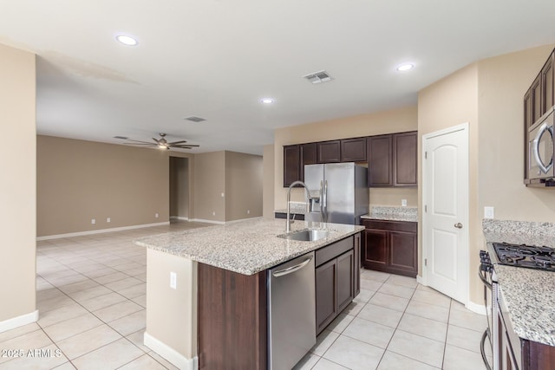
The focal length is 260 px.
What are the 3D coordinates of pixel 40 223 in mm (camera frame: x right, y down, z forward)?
(-5857, 942, 6387)

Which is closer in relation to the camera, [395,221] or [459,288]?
[459,288]

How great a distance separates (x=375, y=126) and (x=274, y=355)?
13.4ft

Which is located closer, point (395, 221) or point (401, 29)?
point (401, 29)

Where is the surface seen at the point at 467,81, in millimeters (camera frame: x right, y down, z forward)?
(2089, -1142, 2838)

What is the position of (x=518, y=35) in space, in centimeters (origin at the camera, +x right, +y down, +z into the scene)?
(215, -133, 231)

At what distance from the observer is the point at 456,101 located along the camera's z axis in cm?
298

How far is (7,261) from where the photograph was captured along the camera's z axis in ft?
7.89

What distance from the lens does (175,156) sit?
30.5 feet

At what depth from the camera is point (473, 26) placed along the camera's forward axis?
2.16 meters

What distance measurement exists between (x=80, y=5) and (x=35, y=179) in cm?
173

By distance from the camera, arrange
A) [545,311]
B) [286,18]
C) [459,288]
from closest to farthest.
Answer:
[545,311], [286,18], [459,288]

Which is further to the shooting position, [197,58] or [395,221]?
[395,221]

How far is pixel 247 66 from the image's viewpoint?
288cm

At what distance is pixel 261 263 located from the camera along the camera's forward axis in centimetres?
154

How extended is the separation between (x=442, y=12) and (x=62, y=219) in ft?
28.6

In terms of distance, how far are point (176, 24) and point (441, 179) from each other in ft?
10.9

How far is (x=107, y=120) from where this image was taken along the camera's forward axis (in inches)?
203

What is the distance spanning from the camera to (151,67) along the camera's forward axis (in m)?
2.90

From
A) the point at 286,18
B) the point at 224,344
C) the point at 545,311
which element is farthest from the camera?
the point at 286,18

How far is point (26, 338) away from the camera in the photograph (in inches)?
90.3

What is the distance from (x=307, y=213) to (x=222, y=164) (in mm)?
6478

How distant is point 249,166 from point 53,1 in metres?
8.27
